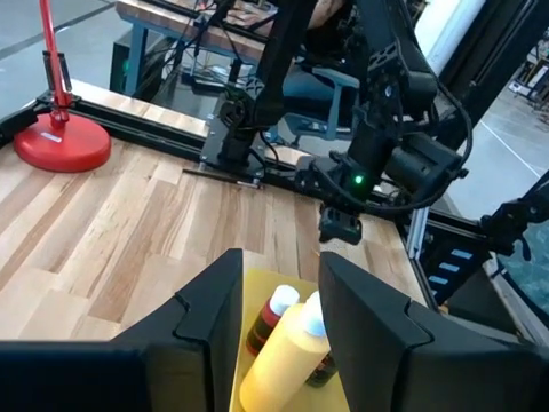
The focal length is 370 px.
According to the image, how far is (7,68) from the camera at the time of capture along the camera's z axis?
2.434 m

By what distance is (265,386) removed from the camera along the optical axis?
0.346 metres

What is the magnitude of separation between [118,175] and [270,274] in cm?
30.2

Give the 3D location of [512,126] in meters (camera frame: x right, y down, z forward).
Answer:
(3.416, -1.142, 5.523)

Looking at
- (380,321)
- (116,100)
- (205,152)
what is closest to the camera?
(380,321)

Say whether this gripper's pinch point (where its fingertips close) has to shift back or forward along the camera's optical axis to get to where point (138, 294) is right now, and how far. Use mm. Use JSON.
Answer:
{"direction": "forward", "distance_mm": 332}

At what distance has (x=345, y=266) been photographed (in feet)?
0.311

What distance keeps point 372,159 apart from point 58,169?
18.36 inches

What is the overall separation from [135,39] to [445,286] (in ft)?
4.911

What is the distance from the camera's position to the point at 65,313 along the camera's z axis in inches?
15.33

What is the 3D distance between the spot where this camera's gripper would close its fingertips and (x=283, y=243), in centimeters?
50.9

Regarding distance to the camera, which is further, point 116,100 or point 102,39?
point 102,39

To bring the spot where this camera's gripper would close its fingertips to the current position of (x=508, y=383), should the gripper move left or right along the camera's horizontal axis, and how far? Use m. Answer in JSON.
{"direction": "right", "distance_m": 0.022}

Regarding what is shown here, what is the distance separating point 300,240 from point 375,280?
1.827 feet

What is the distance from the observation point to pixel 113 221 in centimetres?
51.9

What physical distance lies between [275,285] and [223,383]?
1.517 feet

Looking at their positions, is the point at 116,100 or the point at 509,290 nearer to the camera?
the point at 116,100

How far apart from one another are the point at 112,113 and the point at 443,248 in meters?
0.746

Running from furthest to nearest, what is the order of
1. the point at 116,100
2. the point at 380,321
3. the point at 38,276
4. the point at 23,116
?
the point at 116,100 > the point at 23,116 > the point at 38,276 > the point at 380,321

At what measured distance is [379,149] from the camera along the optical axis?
1.573ft

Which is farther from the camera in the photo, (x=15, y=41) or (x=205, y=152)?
(x=15, y=41)

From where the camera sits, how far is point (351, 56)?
176.4 centimetres

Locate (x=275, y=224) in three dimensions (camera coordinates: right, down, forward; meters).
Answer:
(0.000, 0.033, 0.649)

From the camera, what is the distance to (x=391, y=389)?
6.5 cm

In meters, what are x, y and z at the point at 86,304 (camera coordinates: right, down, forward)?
(-0.215, 0.113, 0.405)

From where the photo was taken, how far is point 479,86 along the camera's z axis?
2.052 ft

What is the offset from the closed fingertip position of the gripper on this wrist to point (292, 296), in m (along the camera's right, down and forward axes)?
(0.016, 0.076, 0.281)
